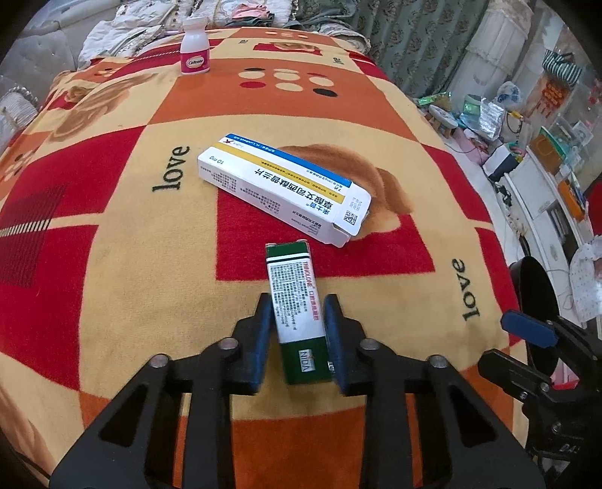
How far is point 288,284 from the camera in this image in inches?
4.57

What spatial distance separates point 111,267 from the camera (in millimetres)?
119

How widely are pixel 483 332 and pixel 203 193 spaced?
10.03 inches

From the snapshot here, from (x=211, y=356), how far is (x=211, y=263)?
0.074 meters

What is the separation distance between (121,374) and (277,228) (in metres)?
0.140

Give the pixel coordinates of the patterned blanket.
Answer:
(113, 263)

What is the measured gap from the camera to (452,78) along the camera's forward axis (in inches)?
54.09

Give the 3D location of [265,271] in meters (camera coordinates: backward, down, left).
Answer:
(-0.139, 0.015, 0.020)

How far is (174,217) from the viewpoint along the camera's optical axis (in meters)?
0.146

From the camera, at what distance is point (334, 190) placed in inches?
6.03

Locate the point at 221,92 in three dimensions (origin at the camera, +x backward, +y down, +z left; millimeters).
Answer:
(-239, -197, 98)

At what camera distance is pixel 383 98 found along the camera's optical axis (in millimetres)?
314

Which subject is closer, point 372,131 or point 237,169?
point 237,169

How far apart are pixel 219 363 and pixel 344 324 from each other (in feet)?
0.175

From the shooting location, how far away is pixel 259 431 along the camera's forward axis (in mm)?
92

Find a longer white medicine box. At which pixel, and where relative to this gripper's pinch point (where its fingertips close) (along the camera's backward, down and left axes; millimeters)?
(282, 192), offset (-15, -69, 10)

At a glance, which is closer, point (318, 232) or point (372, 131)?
point (318, 232)

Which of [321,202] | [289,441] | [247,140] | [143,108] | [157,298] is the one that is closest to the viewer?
[289,441]

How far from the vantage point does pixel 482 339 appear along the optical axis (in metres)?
0.136

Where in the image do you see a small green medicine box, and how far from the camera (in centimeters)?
(297, 301), 11.2 centimeters
